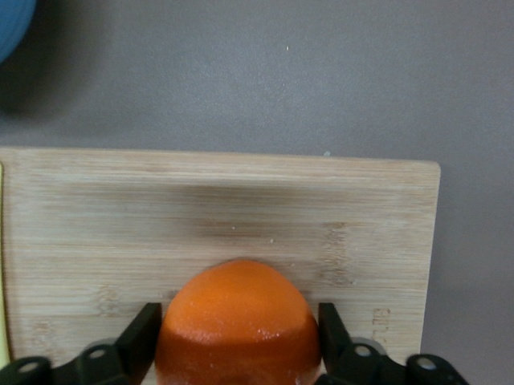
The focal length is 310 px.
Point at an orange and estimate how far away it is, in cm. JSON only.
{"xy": [239, 326], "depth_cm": 12.1}
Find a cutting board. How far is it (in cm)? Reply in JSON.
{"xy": [109, 228], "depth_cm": 16.2}
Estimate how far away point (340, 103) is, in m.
0.173
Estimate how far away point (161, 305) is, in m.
0.169
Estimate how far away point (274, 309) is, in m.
0.128
